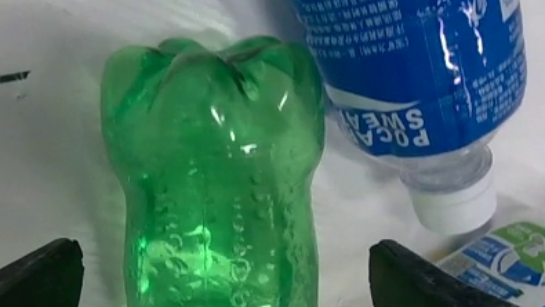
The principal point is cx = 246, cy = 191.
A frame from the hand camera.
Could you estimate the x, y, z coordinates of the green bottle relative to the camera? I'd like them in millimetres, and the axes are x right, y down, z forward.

[-7, -14, 134]

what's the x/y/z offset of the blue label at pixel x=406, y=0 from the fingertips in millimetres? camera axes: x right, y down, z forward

[47, -65, -12]

